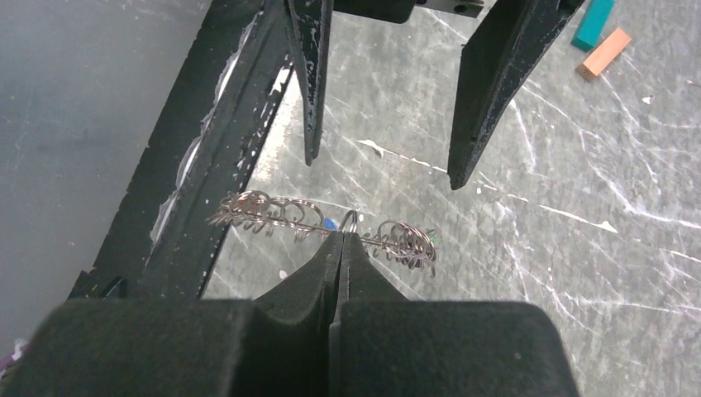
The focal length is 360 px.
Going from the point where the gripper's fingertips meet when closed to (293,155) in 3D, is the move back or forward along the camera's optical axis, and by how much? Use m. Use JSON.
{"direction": "forward", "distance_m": 0.264}

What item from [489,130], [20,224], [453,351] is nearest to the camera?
[453,351]

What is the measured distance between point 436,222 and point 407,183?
5.7cm

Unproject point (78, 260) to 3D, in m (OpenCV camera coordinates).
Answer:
(-0.296, 0.068, 0.376)

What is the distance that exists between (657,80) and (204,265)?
1.987 feet

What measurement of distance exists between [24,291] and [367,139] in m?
0.398

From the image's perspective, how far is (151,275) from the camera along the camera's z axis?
38.0 cm

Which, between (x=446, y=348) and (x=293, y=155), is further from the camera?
(x=293, y=155)

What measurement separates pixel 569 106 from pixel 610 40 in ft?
0.325

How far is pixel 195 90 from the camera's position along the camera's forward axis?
41.1 cm

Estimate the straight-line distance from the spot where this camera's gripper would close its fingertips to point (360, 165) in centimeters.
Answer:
27.4

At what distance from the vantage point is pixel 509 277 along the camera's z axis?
41.0cm

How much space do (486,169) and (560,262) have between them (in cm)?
13.7

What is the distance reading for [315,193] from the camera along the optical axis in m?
0.409

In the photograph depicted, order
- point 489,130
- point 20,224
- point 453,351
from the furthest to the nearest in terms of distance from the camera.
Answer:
1. point 20,224
2. point 489,130
3. point 453,351

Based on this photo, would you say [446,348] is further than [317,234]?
No

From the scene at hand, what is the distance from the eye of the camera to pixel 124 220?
385 millimetres

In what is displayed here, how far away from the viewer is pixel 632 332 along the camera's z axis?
1.348 feet

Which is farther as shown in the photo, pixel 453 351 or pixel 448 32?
pixel 448 32

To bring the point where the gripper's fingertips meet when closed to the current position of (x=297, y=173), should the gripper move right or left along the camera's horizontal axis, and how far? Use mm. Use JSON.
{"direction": "left", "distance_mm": 63}

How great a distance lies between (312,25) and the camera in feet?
0.410

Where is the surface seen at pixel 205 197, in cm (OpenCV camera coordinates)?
(-16.8, 0.1, 39.7)

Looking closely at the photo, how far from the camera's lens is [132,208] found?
387 millimetres

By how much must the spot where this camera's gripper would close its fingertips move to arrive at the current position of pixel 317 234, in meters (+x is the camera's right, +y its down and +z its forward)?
(-0.038, 0.023, 0.253)

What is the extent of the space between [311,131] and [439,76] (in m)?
0.340

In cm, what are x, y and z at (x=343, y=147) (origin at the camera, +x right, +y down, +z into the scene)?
(-1.6, -5.7, 41.9)

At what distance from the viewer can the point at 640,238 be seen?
42.8 centimetres
